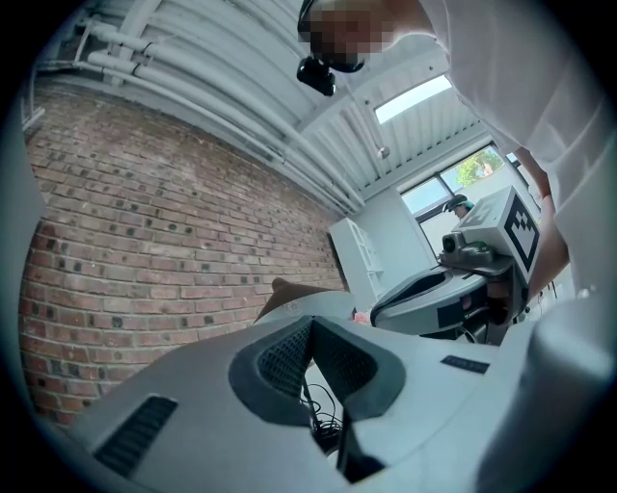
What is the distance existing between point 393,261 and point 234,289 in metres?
2.51

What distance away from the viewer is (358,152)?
2.06 m

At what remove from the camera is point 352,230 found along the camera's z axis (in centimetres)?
162.9

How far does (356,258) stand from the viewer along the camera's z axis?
4.988 feet

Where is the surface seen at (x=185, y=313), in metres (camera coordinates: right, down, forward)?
(-0.500, 0.271, 0.444)

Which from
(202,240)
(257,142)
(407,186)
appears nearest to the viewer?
(202,240)

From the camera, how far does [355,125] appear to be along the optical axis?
5.304 ft

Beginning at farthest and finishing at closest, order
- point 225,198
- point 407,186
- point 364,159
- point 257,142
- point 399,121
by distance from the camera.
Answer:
point 407,186, point 364,159, point 399,121, point 257,142, point 225,198

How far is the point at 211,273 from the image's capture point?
0.60 metres

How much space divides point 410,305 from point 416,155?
11.630ft

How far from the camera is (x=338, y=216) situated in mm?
2692

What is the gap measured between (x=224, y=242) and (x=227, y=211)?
0.720 ft

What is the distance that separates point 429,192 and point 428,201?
22.7 centimetres

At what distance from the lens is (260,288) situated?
78.5cm

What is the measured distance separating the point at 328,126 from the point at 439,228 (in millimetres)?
2588

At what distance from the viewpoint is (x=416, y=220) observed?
2.48 metres

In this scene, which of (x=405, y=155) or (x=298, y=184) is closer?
(x=298, y=184)

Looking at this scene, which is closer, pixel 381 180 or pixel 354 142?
pixel 354 142

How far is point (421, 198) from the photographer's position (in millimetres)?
2484

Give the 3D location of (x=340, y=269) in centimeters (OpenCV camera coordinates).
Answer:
(35.5, 28.0, 170.9)

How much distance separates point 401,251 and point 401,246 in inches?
3.42

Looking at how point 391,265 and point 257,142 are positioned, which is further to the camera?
point 391,265

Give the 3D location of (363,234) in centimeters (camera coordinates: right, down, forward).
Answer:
(78.5, -16.9, 209.1)
